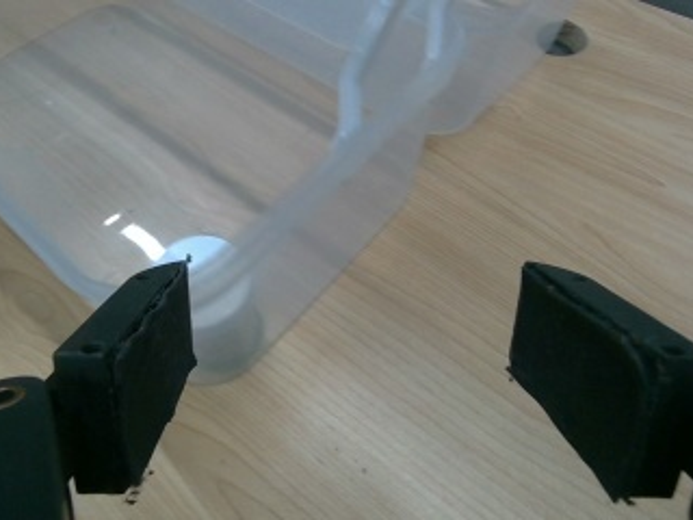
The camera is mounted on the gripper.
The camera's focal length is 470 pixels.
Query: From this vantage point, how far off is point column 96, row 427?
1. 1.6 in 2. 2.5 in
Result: 2
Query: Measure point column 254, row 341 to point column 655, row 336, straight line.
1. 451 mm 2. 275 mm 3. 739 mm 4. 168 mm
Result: 4
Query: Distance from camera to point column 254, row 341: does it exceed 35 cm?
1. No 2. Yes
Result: 1
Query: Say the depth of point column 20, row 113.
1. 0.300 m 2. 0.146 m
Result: 1
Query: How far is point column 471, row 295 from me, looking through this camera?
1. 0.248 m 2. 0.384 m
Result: 1
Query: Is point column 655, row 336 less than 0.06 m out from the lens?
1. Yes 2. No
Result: 2
